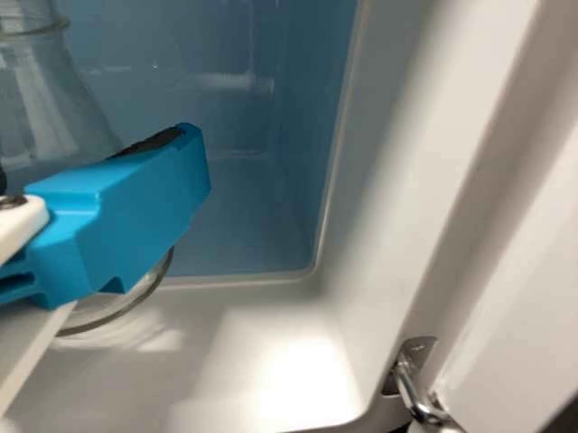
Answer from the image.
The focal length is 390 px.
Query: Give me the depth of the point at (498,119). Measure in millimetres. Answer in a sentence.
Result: The point at (498,119) sits 85 millimetres from the camera.
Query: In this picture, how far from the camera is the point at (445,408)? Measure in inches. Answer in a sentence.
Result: The point at (445,408) lies at roughly 5.1 inches from the camera.
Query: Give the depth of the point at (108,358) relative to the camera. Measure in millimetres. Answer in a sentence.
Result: Relative to the camera, the point at (108,358) sits at a depth of 175 millimetres.
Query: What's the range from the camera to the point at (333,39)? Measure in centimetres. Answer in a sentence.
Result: Relative to the camera, the point at (333,39) sits at a depth of 17.3 centimetres.
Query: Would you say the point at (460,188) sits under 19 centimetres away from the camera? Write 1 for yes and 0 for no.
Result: 1
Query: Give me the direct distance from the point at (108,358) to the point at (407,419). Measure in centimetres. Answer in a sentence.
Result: The segment joining the point at (108,358) and the point at (407,419) has a length of 13.0 centimetres.
